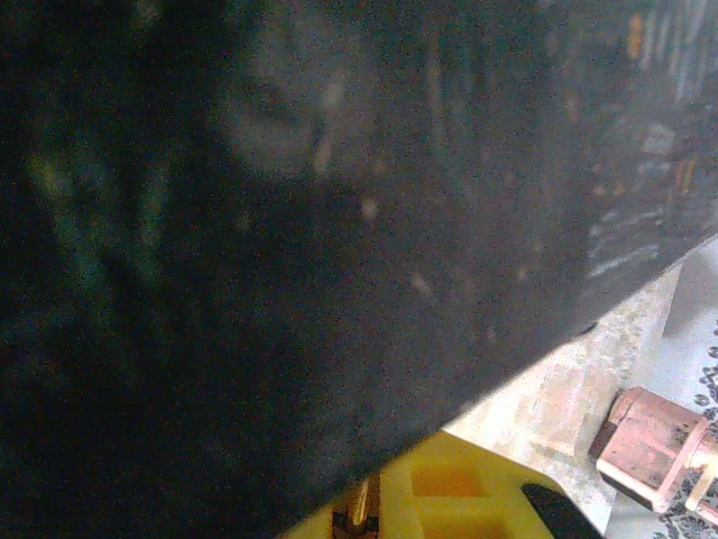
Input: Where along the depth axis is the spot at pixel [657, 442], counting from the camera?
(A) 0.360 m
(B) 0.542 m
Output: (A)
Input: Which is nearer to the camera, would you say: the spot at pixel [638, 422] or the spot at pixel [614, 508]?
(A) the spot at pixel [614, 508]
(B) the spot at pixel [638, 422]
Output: (B)
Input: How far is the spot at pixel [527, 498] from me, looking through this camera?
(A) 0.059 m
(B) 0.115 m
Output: (A)
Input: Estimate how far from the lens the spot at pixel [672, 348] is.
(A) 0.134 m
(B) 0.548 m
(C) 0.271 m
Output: (B)
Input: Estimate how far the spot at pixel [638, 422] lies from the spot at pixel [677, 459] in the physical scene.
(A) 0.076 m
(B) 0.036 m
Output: (B)
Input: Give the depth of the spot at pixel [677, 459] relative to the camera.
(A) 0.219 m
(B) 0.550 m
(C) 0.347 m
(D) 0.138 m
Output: (C)
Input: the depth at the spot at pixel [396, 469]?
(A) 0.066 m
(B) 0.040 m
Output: (A)
